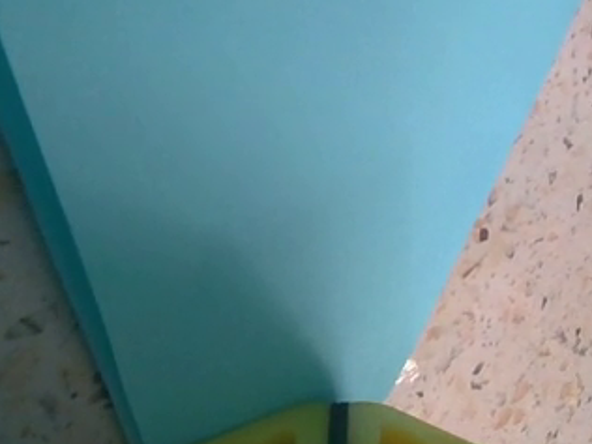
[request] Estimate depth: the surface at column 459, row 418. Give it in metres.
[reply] 0.11
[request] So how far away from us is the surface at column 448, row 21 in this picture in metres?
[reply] 0.08
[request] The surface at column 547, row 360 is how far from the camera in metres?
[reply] 0.12
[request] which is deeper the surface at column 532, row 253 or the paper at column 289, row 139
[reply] surface at column 532, row 253
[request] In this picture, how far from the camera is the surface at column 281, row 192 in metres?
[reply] 0.08
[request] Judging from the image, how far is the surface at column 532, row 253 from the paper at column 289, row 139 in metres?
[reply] 0.05
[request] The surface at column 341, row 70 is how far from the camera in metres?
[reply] 0.08
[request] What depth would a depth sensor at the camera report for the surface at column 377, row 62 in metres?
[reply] 0.08
